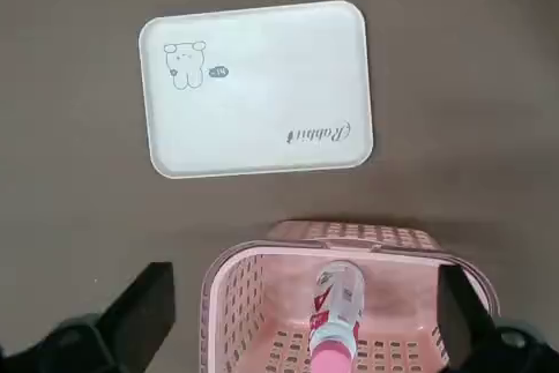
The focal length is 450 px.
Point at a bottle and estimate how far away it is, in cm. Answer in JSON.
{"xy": [338, 286], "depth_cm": 52.7}
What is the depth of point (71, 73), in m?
0.631
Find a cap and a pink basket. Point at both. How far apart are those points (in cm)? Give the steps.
Cap: at (332, 360), depth ≈ 41.9 cm
Pink basket: at (256, 289), depth ≈ 59.2 cm
Offset across the image ≈ 10.0 cm
Depth offset = 59.2 - 41.9 = 17.3 cm
Straight-line distance = √(offset across the image² + depth offset²) = √(10.0² + 17.3²) = 20.0 cm
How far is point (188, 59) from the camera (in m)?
0.617
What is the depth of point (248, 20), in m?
0.606
